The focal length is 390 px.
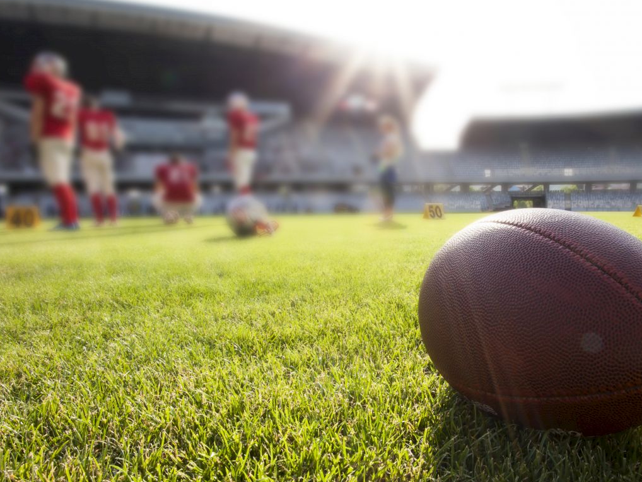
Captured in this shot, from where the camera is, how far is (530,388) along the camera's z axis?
854 mm

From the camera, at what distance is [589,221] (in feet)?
3.41

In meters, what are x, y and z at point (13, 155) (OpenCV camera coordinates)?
(-16.75, -4.66, 21.88)

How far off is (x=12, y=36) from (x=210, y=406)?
860 inches

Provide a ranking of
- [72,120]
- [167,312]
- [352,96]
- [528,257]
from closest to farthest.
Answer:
[528,257], [167,312], [72,120], [352,96]

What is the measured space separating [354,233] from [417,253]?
2.98 meters

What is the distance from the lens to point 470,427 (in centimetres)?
97

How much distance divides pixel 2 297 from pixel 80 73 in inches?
841

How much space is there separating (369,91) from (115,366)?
24.7 metres

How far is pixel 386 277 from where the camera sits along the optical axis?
2.31 m

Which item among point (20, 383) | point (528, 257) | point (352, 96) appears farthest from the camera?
point (352, 96)

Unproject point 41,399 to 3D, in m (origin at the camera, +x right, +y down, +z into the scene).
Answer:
(-0.80, 0.45, 1.15)

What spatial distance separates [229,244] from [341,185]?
22455mm

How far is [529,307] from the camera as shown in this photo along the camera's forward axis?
874 millimetres

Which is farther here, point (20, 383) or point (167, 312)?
point (167, 312)

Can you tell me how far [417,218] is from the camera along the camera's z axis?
3414 millimetres

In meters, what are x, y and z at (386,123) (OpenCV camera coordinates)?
(1.33, -2.35, 7.79)

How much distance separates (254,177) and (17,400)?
2372cm

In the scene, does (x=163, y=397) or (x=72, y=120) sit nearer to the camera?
(x=163, y=397)

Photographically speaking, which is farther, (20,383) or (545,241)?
(20,383)

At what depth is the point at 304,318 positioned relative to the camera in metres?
1.70

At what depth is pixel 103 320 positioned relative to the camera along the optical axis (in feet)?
5.86

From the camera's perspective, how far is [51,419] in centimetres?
102
